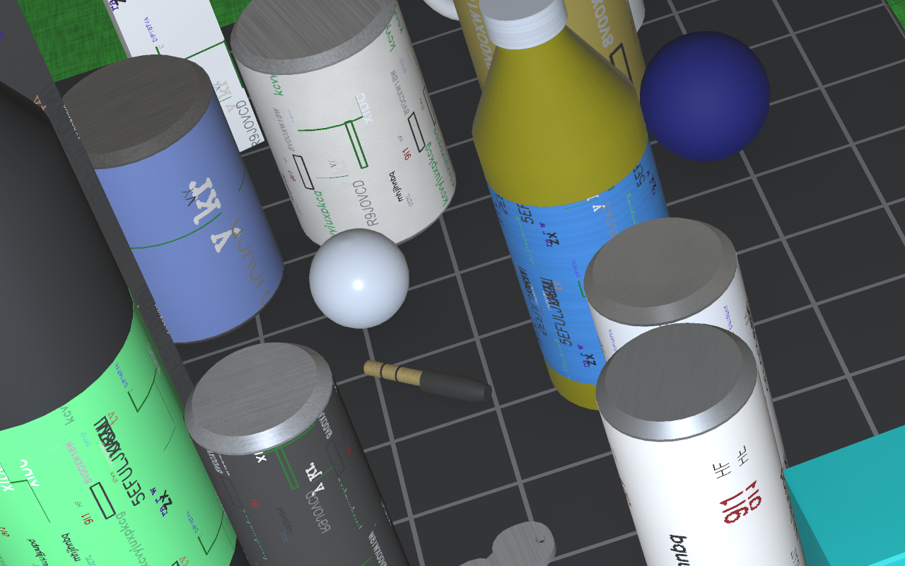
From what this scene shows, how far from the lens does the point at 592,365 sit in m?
0.955

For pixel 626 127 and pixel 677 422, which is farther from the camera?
pixel 626 127

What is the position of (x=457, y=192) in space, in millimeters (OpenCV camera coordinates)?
(2, -41, 1102)

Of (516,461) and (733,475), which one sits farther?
(516,461)

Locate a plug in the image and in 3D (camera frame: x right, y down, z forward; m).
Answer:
(433,380), at (-0.008, 0.040, 0.998)

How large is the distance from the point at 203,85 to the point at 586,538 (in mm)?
257

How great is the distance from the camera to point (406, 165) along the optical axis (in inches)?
41.68

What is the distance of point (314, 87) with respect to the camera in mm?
1020

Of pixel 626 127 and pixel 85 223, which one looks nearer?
pixel 85 223

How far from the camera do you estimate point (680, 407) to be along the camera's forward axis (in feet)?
2.527

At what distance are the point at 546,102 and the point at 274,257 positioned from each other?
0.749 feet

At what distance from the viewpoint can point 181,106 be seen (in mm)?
1011

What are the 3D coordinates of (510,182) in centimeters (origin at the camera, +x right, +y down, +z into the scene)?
(2.1, -3.7, 90.2)

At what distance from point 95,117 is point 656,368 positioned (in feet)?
1.096

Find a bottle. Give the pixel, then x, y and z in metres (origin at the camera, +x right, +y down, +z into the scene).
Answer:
(561, 172), at (0.040, -0.040, 0.890)

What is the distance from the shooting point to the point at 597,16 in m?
1.044

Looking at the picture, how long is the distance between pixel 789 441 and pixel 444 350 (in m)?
0.164

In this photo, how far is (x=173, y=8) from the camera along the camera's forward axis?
1111 mm

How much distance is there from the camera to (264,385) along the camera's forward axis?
0.830m
